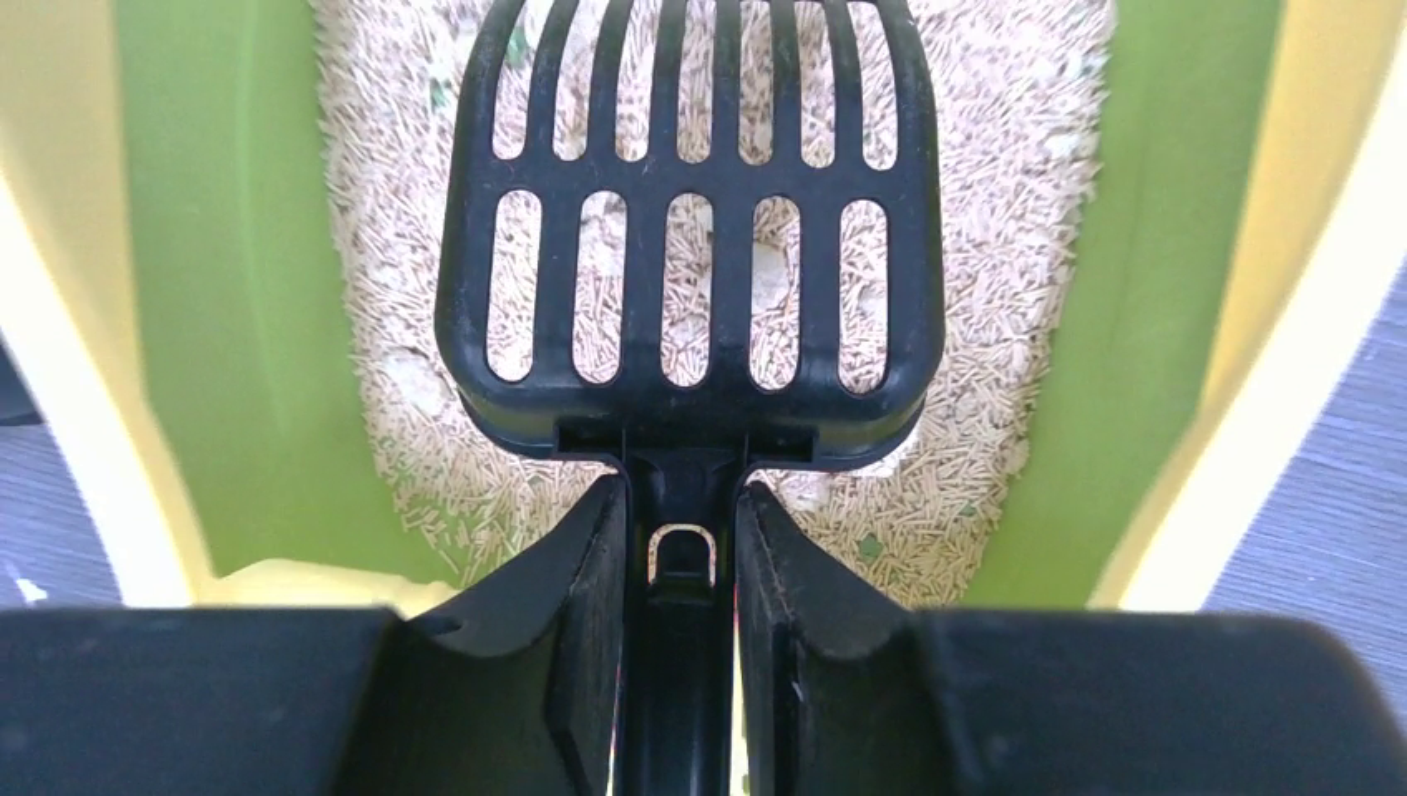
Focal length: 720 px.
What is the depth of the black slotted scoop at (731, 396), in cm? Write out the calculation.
Actual size ≈ 8.2 cm
Edges: (462, 396), (923, 396)
Size in the image = 923 - 462 = 461 px
Depth = focal length × actual size / size in the image = 720 × 8.2 / 461 = 12.8 cm
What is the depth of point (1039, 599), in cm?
19.1
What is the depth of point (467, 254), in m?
0.129
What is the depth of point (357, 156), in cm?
23.0
